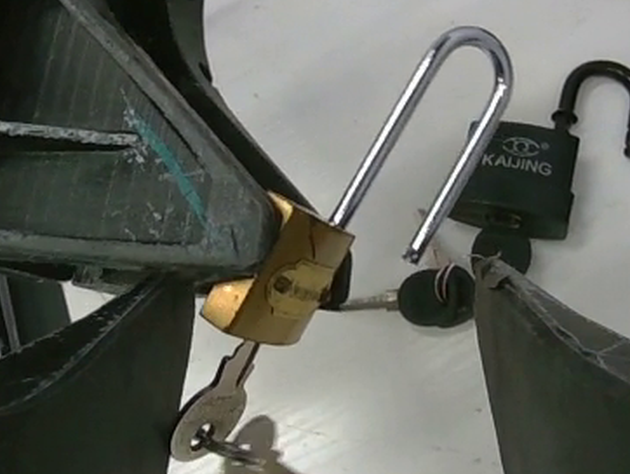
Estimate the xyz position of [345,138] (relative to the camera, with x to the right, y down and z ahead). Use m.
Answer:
(0.017, -0.054, 0.373)

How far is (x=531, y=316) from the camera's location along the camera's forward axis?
0.107m

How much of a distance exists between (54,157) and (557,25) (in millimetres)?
306

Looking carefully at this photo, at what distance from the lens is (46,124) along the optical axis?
0.454 ft

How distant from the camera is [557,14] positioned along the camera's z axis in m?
0.361

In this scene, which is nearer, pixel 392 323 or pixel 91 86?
pixel 91 86

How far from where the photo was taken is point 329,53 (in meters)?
0.398

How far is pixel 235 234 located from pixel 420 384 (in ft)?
0.705

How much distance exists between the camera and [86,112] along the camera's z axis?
0.135m

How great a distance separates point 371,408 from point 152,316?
0.214m

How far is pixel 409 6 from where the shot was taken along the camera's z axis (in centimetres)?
39.4

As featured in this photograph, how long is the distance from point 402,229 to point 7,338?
9.17 inches

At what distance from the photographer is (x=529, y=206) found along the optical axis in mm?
298

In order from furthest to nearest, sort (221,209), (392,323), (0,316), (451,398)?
(0,316) → (392,323) → (451,398) → (221,209)

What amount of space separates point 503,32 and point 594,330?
30.2 cm

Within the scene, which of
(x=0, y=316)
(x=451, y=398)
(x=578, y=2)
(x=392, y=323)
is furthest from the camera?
(x=0, y=316)

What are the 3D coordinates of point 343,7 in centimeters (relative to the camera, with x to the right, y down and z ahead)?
(1.8, -14.0, 40.8)

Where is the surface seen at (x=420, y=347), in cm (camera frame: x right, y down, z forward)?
(4.9, 5.1, 31.8)

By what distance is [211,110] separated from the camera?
0.171m

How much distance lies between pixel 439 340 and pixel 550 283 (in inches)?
2.27

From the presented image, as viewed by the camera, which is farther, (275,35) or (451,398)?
(275,35)

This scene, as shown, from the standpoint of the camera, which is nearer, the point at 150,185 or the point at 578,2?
the point at 150,185

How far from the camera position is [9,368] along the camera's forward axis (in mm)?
90
